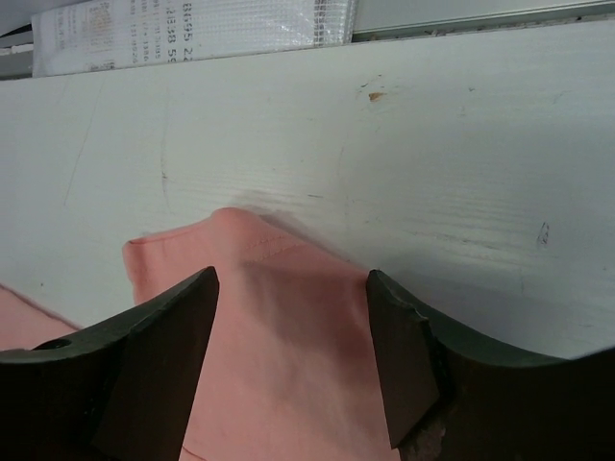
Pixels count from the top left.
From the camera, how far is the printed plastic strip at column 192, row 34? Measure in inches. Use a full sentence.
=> Seen from the camera, the printed plastic strip at column 192, row 34 lies at a depth of 9.0 in.
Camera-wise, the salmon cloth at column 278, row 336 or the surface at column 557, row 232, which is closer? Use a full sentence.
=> Comparing the salmon cloth at column 278, row 336 with the surface at column 557, row 232, the nearer to the camera is the surface at column 557, row 232.
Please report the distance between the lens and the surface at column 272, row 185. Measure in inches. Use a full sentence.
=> From where the picture was taken, the surface at column 272, row 185 is about 7.1 in away.
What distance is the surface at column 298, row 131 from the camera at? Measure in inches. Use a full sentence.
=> Measured from the camera, the surface at column 298, row 131 is 6.8 in away.
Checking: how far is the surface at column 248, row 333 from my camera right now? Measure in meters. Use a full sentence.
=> The distance from the camera to the surface at column 248, row 333 is 0.187 m.
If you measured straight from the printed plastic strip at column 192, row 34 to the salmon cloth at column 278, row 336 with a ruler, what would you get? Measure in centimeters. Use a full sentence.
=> A string stretched from the printed plastic strip at column 192, row 34 to the salmon cloth at column 278, row 336 would measure 18.8 cm.
